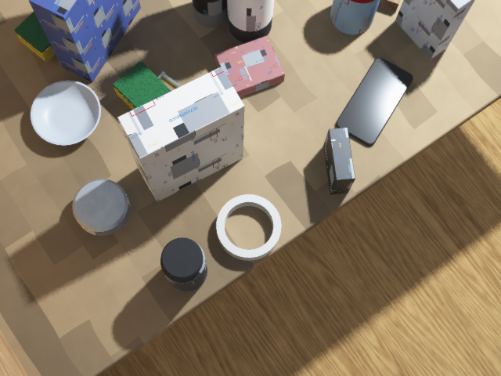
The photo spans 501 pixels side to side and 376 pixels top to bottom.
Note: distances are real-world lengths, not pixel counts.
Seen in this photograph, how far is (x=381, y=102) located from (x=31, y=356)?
67.9cm

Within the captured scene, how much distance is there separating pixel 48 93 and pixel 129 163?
0.18 metres

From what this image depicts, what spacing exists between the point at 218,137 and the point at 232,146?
0.07 meters

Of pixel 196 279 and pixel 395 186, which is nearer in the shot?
pixel 196 279

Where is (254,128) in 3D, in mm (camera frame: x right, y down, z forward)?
(7, -97, 1192)

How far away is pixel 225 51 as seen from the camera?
47.28 inches

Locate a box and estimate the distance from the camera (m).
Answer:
[339, 160], 1.098 m

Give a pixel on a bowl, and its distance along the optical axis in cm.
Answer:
(66, 113), 118.9 cm

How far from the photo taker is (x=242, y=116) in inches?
39.54

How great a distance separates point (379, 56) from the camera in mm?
1235

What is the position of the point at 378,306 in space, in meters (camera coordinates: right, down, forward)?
(0.312, 0.289, 1.773)

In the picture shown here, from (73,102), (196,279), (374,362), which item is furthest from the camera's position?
(374,362)

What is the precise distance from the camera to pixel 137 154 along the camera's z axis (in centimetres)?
95.2

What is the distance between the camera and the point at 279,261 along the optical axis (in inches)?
70.91

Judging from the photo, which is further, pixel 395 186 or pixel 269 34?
pixel 395 186

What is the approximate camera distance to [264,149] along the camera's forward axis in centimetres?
118.2

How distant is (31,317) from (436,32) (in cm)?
77.2

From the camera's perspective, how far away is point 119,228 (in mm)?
1127

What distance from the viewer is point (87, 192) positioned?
1.12 m
